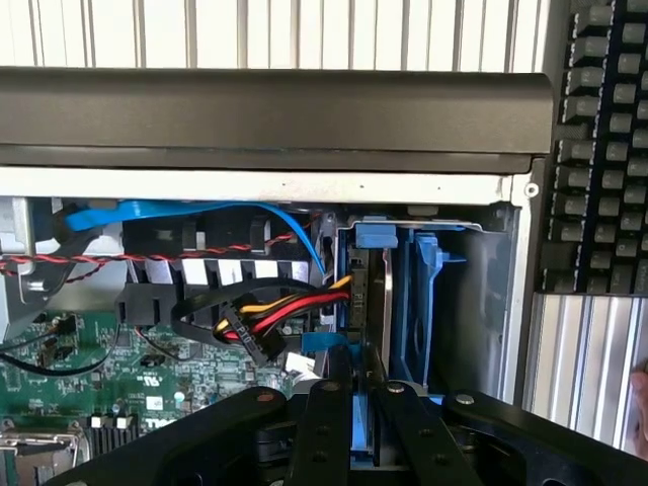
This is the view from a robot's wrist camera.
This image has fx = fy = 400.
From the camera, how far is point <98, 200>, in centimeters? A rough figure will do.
Roughly 16cm
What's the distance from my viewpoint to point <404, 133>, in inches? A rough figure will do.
Roughly 6in
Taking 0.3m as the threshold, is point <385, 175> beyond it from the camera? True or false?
False
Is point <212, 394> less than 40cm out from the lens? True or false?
True
